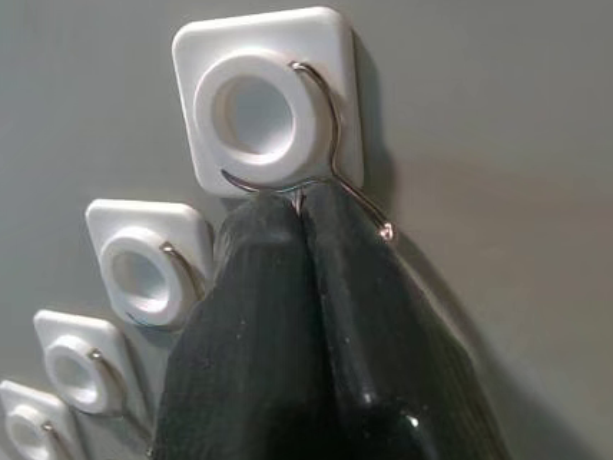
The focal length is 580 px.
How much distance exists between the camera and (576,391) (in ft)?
0.417

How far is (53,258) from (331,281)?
0.491 feet

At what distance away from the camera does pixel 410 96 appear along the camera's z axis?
11.4 cm

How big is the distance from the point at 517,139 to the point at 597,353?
46mm

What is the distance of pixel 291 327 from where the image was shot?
0.212ft

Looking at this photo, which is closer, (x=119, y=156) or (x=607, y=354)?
(x=607, y=354)

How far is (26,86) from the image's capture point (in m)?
0.166

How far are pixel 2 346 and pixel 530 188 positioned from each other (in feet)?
0.696

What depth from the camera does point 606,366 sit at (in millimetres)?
122

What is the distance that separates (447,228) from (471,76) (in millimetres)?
32

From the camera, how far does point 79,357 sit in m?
0.193

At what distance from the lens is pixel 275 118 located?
122 millimetres

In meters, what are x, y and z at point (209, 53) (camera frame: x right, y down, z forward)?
(-0.022, -0.039, 0.126)

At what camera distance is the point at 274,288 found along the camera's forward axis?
0.224 ft

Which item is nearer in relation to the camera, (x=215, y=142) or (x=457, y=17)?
(x=457, y=17)

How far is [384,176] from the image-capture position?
0.407 feet

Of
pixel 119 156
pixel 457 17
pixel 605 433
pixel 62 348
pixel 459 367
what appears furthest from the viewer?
pixel 62 348

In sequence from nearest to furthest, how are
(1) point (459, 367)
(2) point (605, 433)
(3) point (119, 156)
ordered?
(1) point (459, 367) → (2) point (605, 433) → (3) point (119, 156)

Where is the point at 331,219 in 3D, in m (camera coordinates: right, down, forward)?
(0.004, -0.002, 0.085)

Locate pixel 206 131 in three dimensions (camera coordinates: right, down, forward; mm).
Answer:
(-23, -22, 129)

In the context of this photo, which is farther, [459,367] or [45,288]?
[45,288]
